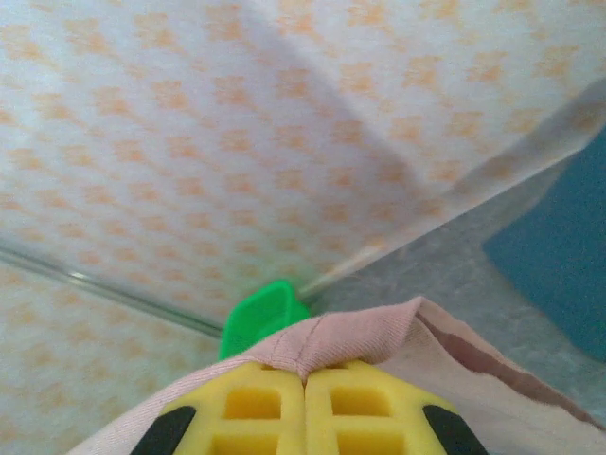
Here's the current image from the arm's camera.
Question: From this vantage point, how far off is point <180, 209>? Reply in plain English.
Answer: 74.4 centimeters.

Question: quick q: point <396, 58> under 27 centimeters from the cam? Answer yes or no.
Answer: No

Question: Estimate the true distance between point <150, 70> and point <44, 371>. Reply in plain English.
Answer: Roughly 66.9 centimeters in a straight line.

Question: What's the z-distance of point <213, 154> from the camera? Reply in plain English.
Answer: Around 64.2 centimeters.

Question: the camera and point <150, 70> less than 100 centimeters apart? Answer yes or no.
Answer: Yes

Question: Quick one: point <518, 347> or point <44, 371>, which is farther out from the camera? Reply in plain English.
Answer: That's point <44, 371>.

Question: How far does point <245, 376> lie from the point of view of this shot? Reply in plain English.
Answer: I'd estimate 7.4 centimeters.

